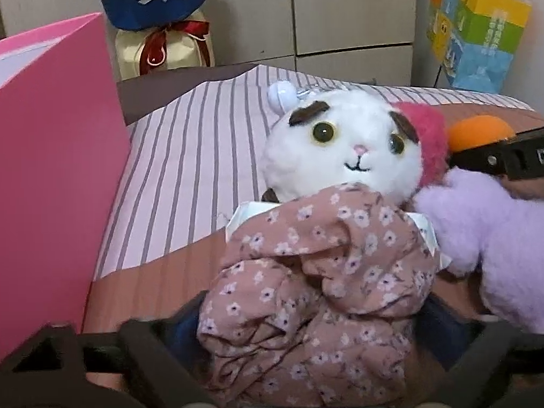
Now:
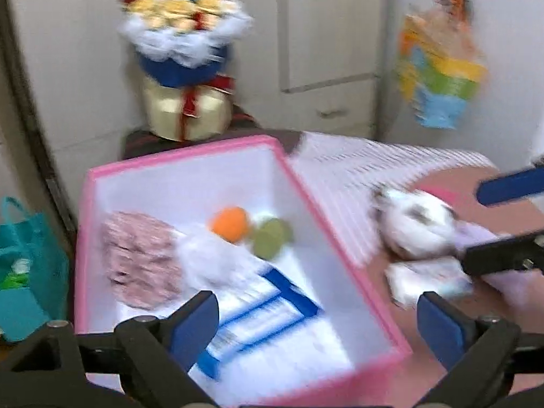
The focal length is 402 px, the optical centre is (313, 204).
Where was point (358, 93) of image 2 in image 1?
[387, 62]
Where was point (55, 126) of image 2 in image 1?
hidden
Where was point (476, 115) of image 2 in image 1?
[525, 75]
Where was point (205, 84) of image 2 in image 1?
[173, 29]
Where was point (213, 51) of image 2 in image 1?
out of view
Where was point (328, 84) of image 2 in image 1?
[351, 50]
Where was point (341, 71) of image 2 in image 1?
[366, 35]
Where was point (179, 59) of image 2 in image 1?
out of view
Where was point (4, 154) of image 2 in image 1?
out of view
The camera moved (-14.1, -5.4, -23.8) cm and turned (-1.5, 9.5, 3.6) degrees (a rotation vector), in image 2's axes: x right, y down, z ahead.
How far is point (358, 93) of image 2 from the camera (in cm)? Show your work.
Same point in image 1: (387, 62)
Lens distortion: too large to triangulate
Estimated depth: about 130.3 cm
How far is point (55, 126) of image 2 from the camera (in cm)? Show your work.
Same point in image 1: hidden, so can't triangulate
Estimated depth: about 87.0 cm
